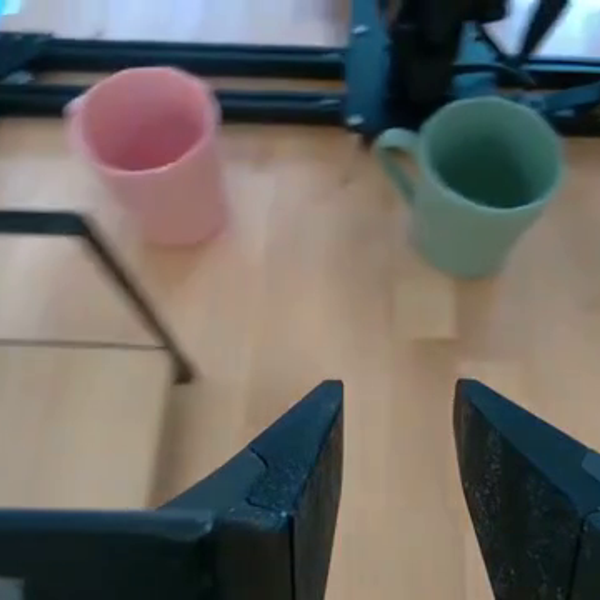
From the jaws, how far left or right is the green mug in centimeters?
8.3 centimeters right
Determine the axial distance between the fingertips and the green mug. Use centimeters.
about 28.8 centimeters
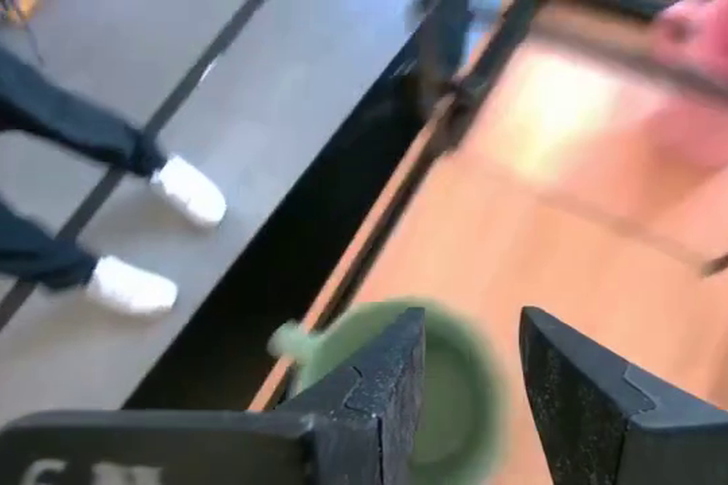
From the jaws, how far left or right is the handle at (293, 342) in centimeters?
7.3 centimeters left
Determine the axial distance between the fingertips and the handle at (293, 342). Use centimeters.
about 7.5 centimeters
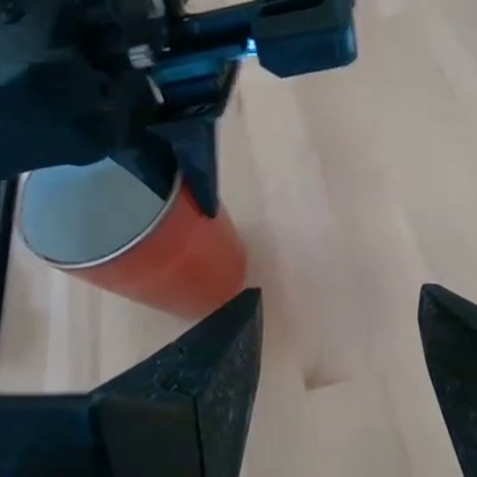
From the jaws, how far left or right is the orange-red mug in centimeters?
8.7 centimeters left
Determine the axial distance between the fingertips and the orange-red mug. Use centimeters.
about 8.8 centimeters
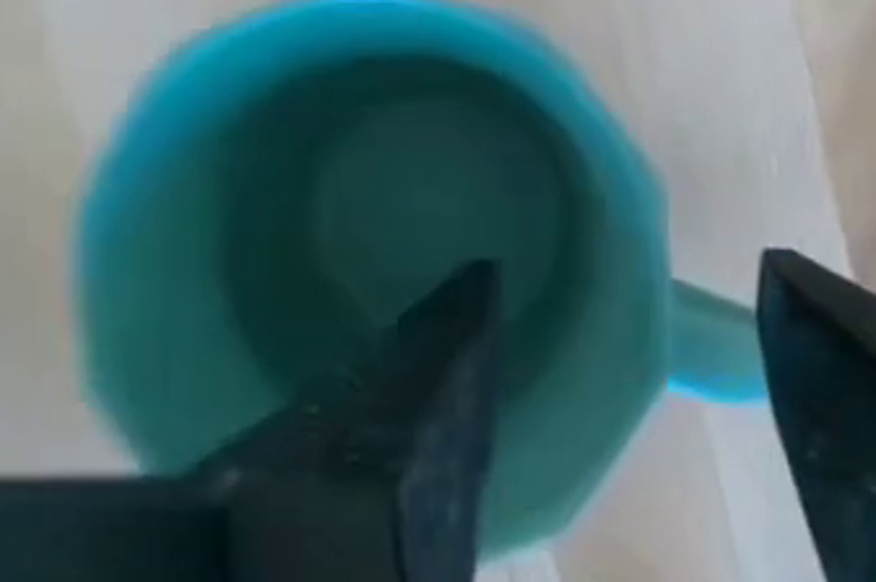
From the jaws, how far left or right is the green mug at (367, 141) in centimeters?
5.4 centimeters left
Determine the axial distance between the fingertips and the green mug. Use centimeters.
about 10.0 centimeters
